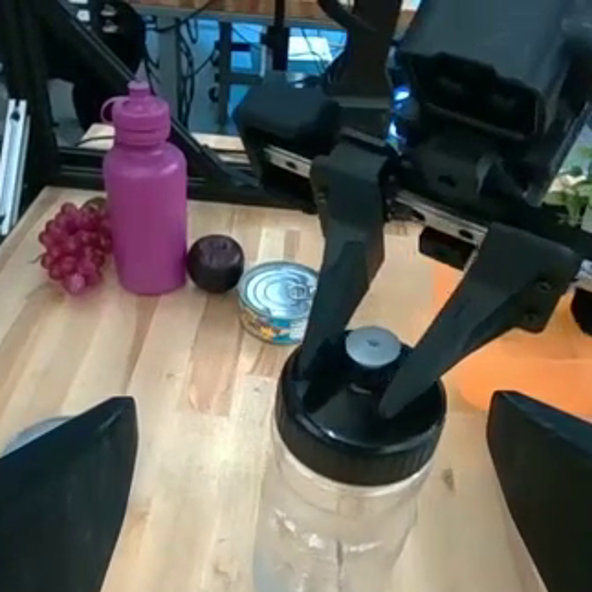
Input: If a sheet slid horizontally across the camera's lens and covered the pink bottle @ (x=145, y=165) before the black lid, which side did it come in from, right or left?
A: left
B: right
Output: A
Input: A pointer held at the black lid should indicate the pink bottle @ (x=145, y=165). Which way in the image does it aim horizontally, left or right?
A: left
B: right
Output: A
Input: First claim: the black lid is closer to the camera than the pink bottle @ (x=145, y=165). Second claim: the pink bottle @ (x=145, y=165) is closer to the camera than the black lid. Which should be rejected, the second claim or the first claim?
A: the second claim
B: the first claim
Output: A
